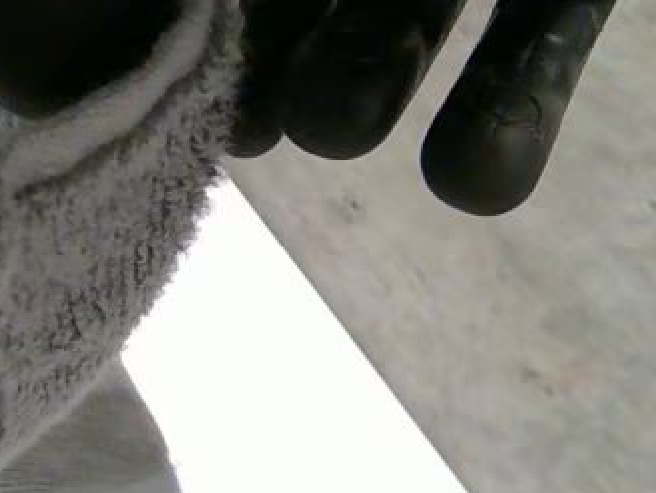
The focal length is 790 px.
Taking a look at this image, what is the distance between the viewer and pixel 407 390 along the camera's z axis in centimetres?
71.1

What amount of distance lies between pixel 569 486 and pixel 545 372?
9.6 centimetres

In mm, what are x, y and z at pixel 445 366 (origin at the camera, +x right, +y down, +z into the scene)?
(99, 102, 696)

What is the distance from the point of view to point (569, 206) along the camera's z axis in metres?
0.641

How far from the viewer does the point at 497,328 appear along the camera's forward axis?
67.5 centimetres

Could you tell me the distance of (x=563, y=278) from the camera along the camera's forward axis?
0.652 m

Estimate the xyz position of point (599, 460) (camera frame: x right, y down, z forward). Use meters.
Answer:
(0.215, 0.170, 0.663)

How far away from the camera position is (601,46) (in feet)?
2.020

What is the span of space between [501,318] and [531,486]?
144mm

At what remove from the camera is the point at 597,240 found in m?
0.639

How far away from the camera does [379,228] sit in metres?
0.697

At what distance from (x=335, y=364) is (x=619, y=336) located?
8.73 inches

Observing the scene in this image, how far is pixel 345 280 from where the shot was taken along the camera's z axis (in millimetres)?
716

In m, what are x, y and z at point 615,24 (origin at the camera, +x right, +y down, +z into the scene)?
(0.213, -0.167, 0.610)

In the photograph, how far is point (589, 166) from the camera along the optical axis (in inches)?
24.87

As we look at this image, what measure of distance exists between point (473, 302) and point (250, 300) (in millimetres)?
190
